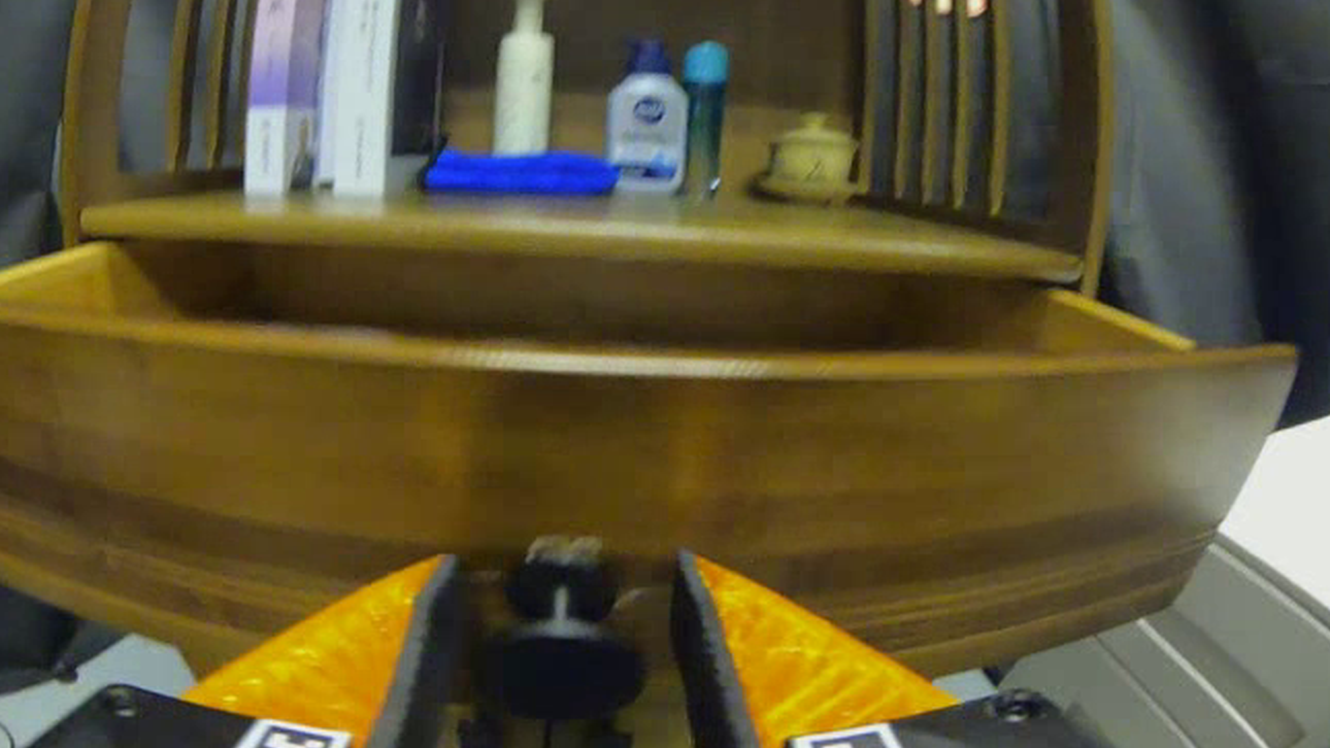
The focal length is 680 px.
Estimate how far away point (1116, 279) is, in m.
0.781
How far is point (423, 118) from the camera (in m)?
0.502
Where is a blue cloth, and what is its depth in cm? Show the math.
Pixel: (563, 174)
Endpoints: (425, 172), (615, 175)
Apparent size = √((615 - 425)² + (175 - 172)²) = 190 px
Physical size ≈ 13.5 cm
Distance = focal length × physical size / apparent size = 680 × 13.5 / 190 = 48.3 cm
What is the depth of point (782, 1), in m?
0.594
